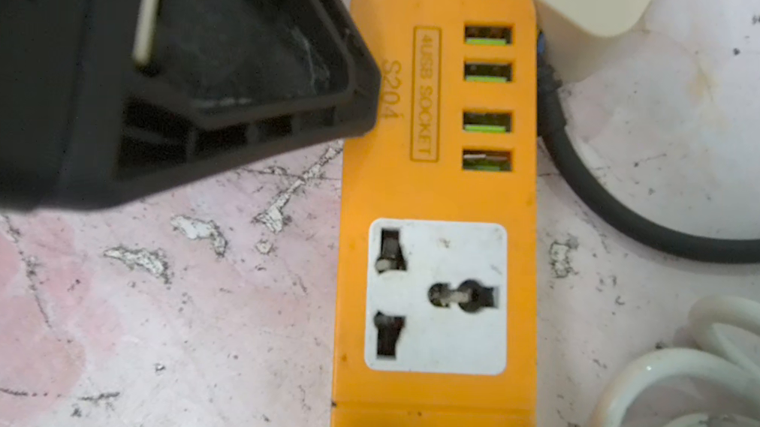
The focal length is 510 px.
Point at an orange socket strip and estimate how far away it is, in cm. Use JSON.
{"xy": [438, 187], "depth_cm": 12.5}
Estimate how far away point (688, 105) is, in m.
0.162
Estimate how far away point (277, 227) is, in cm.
15.3
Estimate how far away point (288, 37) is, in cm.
10.5
